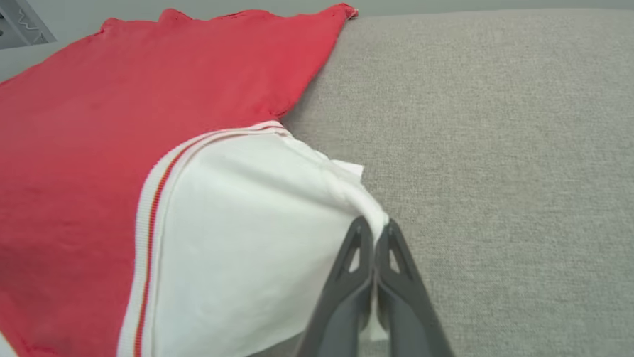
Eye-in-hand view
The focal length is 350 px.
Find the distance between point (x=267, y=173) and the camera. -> 13.9 cm
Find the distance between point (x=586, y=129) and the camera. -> 21.1 cm
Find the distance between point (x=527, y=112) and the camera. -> 23.0 cm
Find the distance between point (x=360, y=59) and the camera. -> 31.2 cm
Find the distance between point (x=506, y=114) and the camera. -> 23.2 cm
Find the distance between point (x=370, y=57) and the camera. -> 31.1 cm
